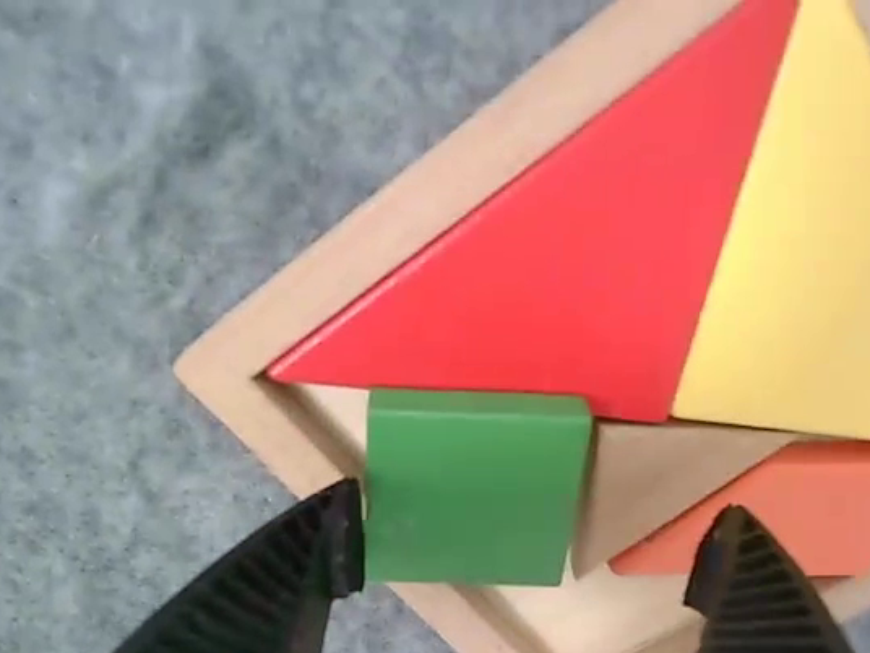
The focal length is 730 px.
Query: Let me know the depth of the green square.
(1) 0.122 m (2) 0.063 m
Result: 1
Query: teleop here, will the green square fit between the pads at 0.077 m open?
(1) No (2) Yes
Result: 2
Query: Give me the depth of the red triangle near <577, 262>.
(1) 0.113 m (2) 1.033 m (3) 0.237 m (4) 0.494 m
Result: 1
